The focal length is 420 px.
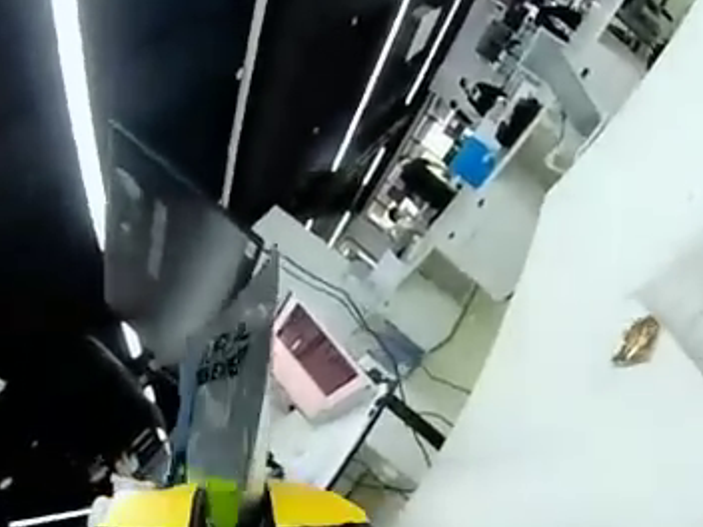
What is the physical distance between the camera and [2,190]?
1.764 m

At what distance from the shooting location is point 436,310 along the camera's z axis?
3.913m

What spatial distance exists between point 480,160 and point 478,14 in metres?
3.440

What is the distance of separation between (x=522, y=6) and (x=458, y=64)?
138.7 cm

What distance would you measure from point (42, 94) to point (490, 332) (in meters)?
3.258

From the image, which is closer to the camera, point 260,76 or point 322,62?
point 260,76

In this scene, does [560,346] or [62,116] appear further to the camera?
[62,116]

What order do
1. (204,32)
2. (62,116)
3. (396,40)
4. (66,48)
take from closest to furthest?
(66,48) < (62,116) < (204,32) < (396,40)

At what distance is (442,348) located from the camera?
3848mm

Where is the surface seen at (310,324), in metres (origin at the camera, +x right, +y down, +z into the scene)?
(-0.073, 0.110, 0.761)

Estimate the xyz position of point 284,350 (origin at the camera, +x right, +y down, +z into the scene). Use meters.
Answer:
(-0.141, 0.186, 0.886)

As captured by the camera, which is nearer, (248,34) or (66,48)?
(66,48)

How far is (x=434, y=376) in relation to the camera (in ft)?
11.341

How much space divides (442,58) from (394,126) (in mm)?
1260

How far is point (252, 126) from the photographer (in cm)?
373.3

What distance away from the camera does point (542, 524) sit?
0.315 metres

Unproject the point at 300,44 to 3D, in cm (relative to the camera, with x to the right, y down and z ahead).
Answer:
(-34.0, -197.6, 345.2)

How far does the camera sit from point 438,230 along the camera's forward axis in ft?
11.667

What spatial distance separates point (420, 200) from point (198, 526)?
15.659ft

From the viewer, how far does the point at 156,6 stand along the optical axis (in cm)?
194.9

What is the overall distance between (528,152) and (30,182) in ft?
10.175

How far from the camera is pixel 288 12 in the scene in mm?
3011

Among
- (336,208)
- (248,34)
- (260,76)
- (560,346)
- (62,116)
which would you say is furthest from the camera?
(336,208)
